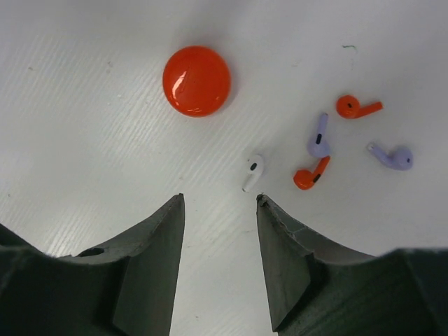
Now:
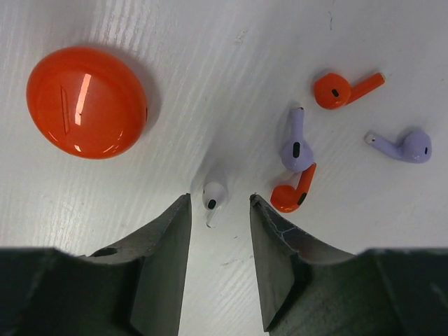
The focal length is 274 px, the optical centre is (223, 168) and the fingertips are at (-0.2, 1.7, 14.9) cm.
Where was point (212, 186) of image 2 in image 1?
[255, 156]
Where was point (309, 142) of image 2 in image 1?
[328, 140]
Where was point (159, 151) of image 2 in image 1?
[225, 125]
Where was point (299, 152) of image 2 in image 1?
[320, 141]
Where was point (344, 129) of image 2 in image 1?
[353, 136]
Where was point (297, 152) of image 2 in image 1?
[319, 140]
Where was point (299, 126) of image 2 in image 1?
[323, 124]
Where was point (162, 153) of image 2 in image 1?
[227, 127]
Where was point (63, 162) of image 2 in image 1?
[162, 114]
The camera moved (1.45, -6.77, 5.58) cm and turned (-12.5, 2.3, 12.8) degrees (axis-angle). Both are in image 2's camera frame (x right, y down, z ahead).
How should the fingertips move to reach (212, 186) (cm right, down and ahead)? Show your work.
In image 1: (255, 156)
Lens distortion: small
Corrected for the turn = (255, 156) rotated by (12.5, -2.3, -12.8) degrees = (235, 89)
Parallax in y = 89 − 186 = -97 px
Pixels from centre = 89 − 168 = -79 px
Depth = (focal length × move down − pixels from centre × move ahead) / parallax = (274 × (-6.77) − (-79) × 5.58) / (-97) = (-1854.98 − (-440.82)) / (-97) = -1414.16 / (-97) = 14.6 cm
Right of the camera = (x − centre x) × depth / focal length = (212 − 223) × 14.6 / 274 = -0.6 cm
Down from the camera = (y − centre y) × depth / focal length = (186 − 168) × 14.6 / 274 = 1.0 cm
Offset = (right, down, depth) − fingertips = (-0.6, 1.0, 14.6) − (-0.2, 1.7, 14.9) = (-0.4, -0.7, -0.3) cm
Would closing now pinch that exact spot? yes
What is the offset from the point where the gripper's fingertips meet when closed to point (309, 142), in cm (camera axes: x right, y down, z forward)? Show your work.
In image 1: (328, 140)
Lens distortion: small
Corrected for the turn = (328, 140) rotated by (12.5, -2.3, -12.8) degrees = (305, 56)
Parallax in y = 56 − 142 = -86 px
Pixels from centre = 56 − 168 = -112 px
Depth = (focal length × move down − pixels from centre × move ahead) / parallax = (274 × (-6.77) − (-112) × 5.58) / (-86) = (-1854.98 − (-624.96)) / (-86) = -1230.02 / (-86) = 14.3 cm
Right of the camera = (x − centre x) × depth / focal length = (309 − 223) × 14.3 / 274 = 4.5 cm
Down from the camera = (y − centre y) × depth / focal length = (142 − 168) × 14.3 / 274 = -1.4 cm
Offset = (right, down, depth) − fingertips = (4.5, -1.4, 14.3) − (-0.2, 1.7, 14.9) = (4.7, -3.1, -0.6) cm
Would closing now pinch that exact spot? no
